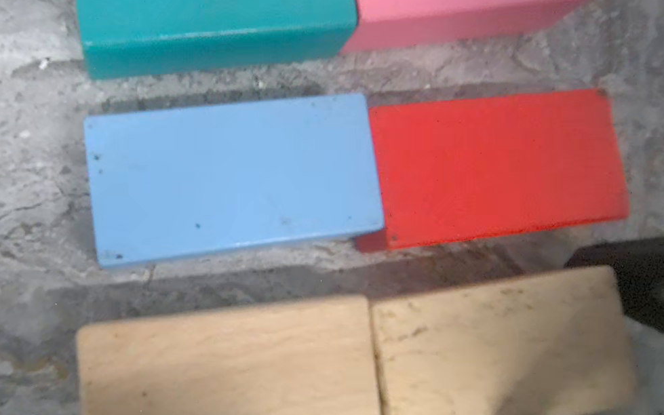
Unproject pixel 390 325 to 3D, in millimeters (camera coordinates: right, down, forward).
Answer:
(11, 23, 99)

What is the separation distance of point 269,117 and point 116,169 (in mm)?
33

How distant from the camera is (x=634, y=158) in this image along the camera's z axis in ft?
0.492

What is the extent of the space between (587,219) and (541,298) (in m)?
0.020

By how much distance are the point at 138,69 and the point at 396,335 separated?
3.05 inches

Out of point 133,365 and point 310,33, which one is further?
point 310,33

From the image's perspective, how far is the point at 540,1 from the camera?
0.127 meters

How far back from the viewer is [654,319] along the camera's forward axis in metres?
0.128

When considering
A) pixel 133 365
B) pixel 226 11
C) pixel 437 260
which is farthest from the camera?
pixel 437 260

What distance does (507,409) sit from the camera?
10.8cm

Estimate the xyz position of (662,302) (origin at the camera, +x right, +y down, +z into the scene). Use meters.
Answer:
(0.071, 0.021, 0.126)

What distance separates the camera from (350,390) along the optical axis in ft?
0.304

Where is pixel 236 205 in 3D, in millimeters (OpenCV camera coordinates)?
(-19, -1, 90)

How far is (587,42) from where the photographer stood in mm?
151

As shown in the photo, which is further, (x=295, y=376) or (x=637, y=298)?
(x=637, y=298)

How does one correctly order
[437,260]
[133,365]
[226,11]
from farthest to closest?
[437,260] > [226,11] > [133,365]

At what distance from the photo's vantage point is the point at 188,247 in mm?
85

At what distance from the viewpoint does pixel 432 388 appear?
101mm

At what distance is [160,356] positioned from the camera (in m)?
0.079

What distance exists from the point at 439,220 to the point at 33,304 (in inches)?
3.50

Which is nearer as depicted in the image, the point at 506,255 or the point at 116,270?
the point at 116,270

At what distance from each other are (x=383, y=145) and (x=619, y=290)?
0.067 metres
